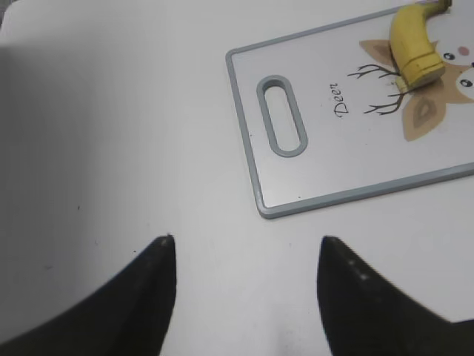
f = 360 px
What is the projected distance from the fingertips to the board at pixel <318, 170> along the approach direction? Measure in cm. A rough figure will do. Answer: 23 cm
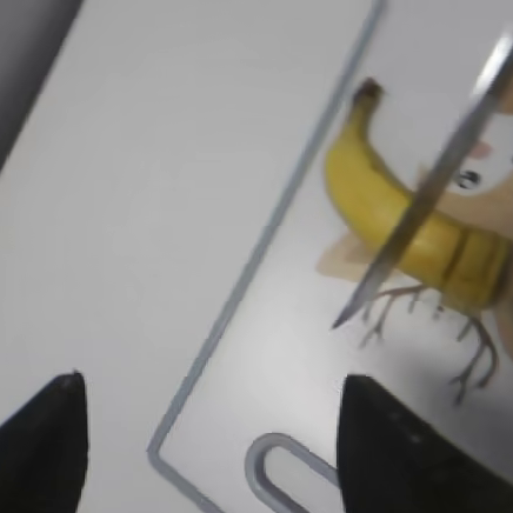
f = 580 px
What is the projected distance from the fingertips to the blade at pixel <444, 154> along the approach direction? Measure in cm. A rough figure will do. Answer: 21 cm
